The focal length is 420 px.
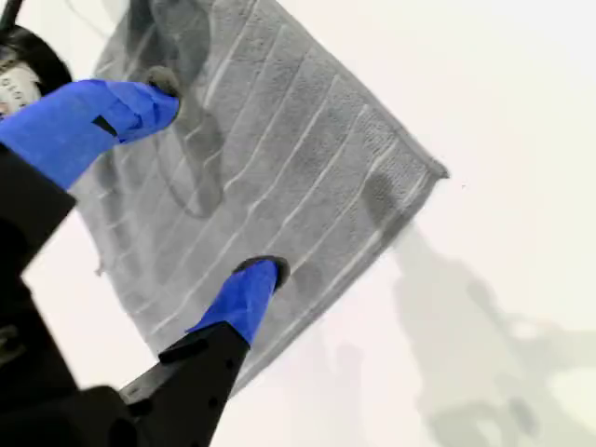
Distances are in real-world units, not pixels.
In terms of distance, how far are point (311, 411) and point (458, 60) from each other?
0.725 ft

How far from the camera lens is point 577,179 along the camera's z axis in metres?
0.177

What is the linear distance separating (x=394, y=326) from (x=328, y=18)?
0.172m

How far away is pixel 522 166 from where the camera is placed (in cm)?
18.9

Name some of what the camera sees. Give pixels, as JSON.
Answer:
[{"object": "towel", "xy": [307, 150]}]

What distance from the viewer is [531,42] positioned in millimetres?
181

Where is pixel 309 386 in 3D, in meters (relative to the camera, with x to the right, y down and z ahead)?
(0.005, 0.105, 0.271)

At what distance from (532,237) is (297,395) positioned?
17.3 cm

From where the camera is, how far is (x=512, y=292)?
19.5 centimetres

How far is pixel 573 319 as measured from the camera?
0.182 m

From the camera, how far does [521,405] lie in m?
0.199

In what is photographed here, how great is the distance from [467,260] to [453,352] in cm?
5.0

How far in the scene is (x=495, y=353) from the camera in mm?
204

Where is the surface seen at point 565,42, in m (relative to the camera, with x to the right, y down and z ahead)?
(0.108, -0.074, 0.172)

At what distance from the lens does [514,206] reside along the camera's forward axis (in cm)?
19.2
